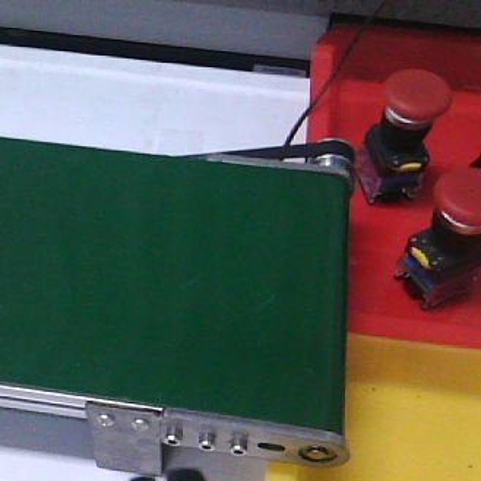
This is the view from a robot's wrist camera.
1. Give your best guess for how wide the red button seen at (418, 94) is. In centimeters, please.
3.5
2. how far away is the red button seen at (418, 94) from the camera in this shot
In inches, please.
15.7
